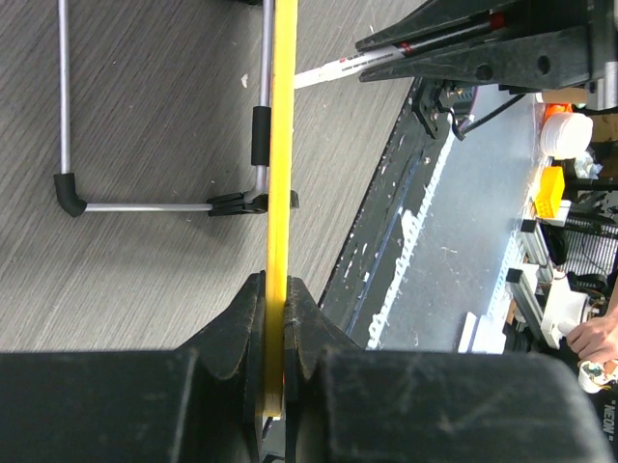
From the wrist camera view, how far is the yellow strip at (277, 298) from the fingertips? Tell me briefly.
The distance separating the yellow strip at (277, 298) from the fingertips is 1.4 in.
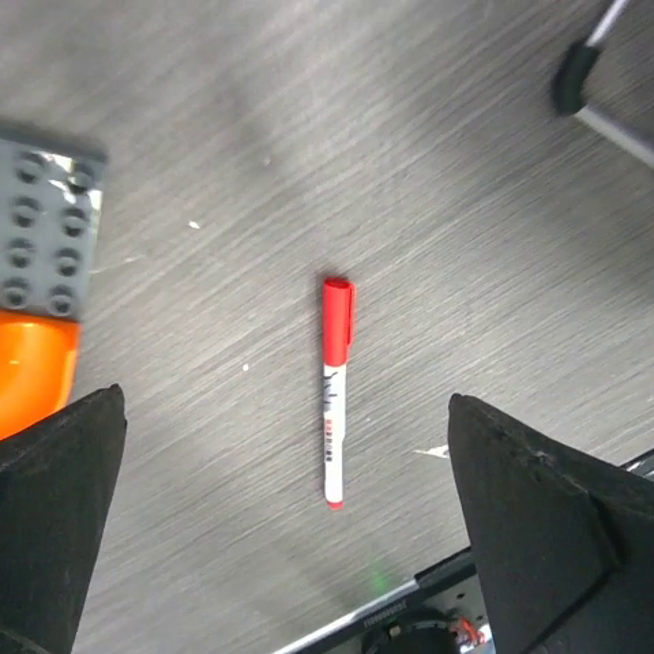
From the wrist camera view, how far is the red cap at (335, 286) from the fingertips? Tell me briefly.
The distance separating the red cap at (335, 286) from the fingertips is 4.1 in.
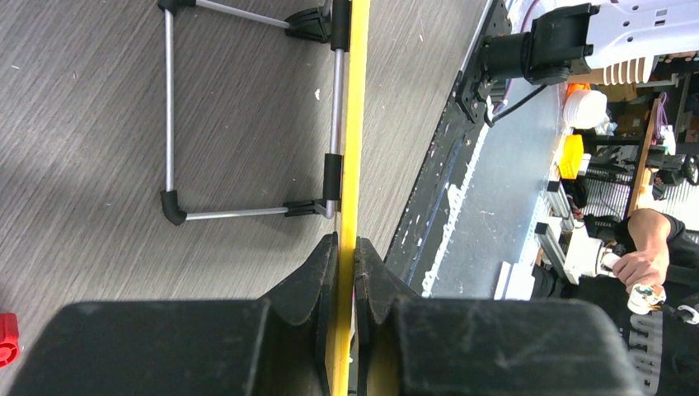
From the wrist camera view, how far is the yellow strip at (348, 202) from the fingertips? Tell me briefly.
The distance separating the yellow strip at (348, 202) from the fingertips is 1.2 in.
